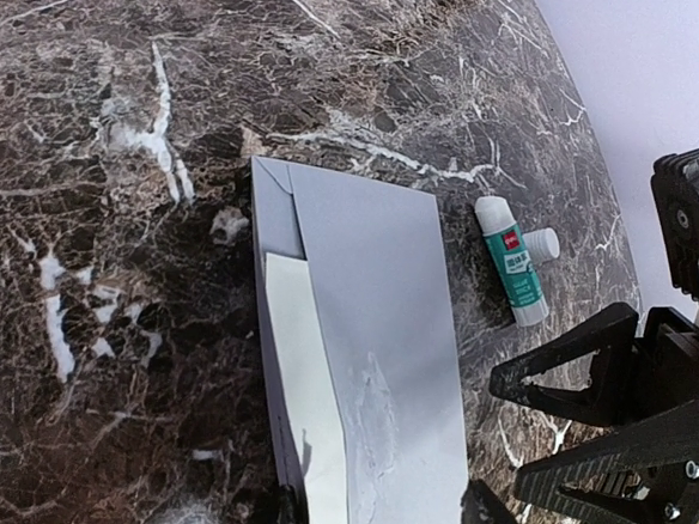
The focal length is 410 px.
Q1. If I'm facing the camera, should I look to my right or left of the white-and-green plastic glue tube to find the plain pale grey-lavender paper envelope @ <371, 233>? Answer in JSON.
A1. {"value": "right"}

Q2. If a plate must go to the left of both the small white cap @ <543, 247> and the plain pale grey-lavender paper envelope in the image, which one must it go beside, the plain pale grey-lavender paper envelope or the small white cap @ <543, 247>? Answer in JSON.
A2. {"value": "the plain pale grey-lavender paper envelope"}

Q3. Starting at the camera, which would the arm touch after the longer straight move, the small white cap @ <543, 247> or the plain pale grey-lavender paper envelope? Answer in JSON.
A3. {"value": "the small white cap"}

Q4. Which gripper side, right or left, should face the small white cap @ <543, 247> for a sideways push, as the camera sees it? Answer in JSON.
A4. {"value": "right"}

Q5. Coming at the white-and-green plastic glue tube from the side opposite the gripper: is that from the right or left in the image? Answer in JSON.
A5. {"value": "right"}

